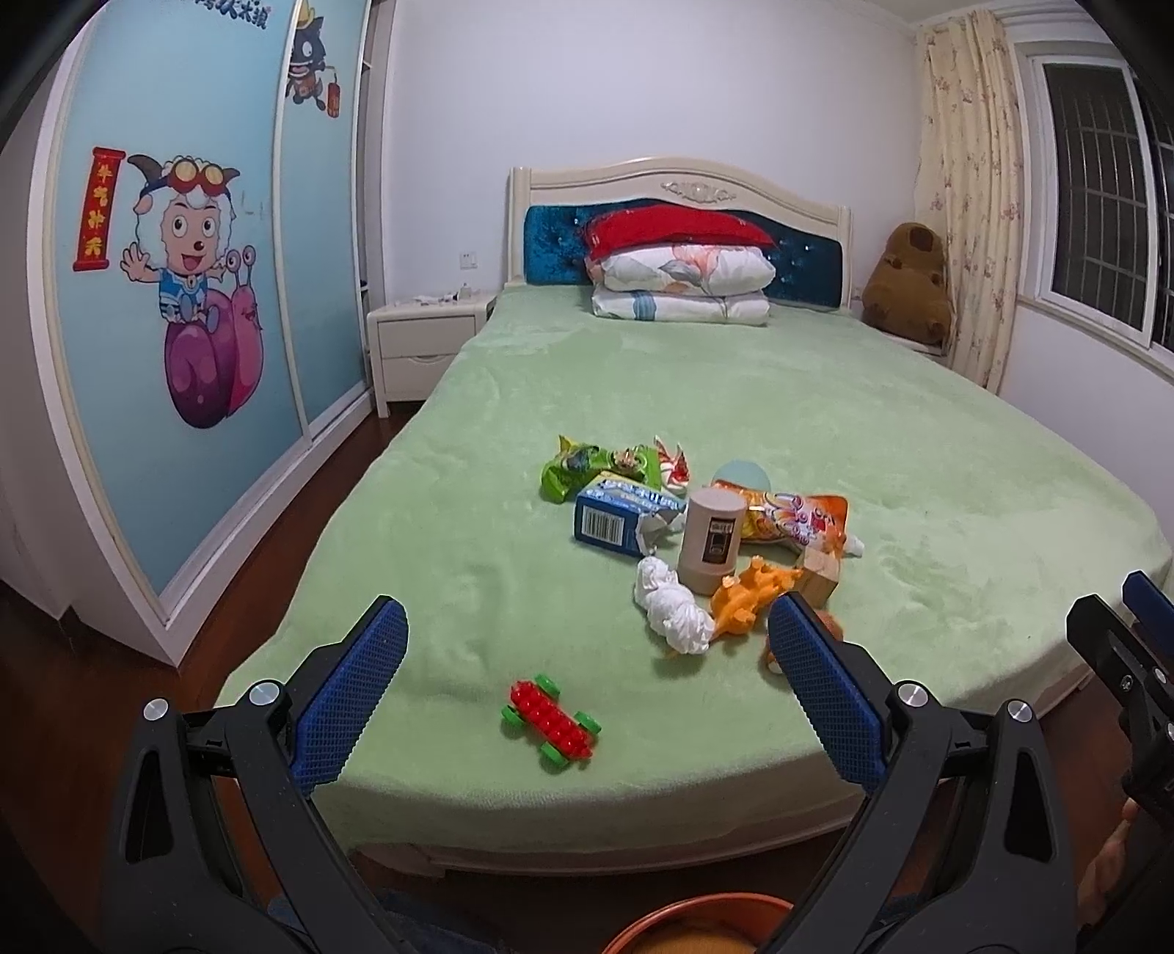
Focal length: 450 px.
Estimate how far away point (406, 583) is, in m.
0.35
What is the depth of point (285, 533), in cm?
114.2
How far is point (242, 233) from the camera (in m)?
0.86
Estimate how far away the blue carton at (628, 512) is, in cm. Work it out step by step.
Real size ≈ 6.4 cm
Edge pixels: (614, 552), (639, 484)
Size in pixels = √((639 − 614)² + (552 − 484)²) = 72 px
Distance from the camera = focal length × real size / size in pixels = 450 × 6.4 / 72 = 40.0 cm
